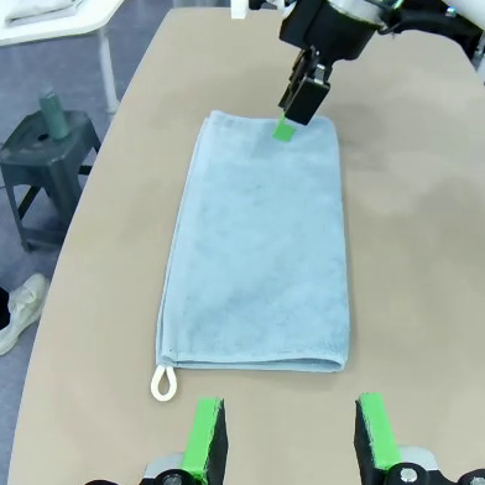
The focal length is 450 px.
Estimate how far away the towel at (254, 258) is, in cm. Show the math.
Real size: about 17.8 cm
Edge pixels: (170, 254), (345, 264)
Size in the image = sqrt((345 - 170)^2 + (264 - 254)^2) = 175 px
Depth = focal length * real size / size in the image = 450 * 17.8 / 175 = 45.8 cm
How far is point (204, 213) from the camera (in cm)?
47.0
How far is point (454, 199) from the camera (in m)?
0.532
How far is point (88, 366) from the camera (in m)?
0.371
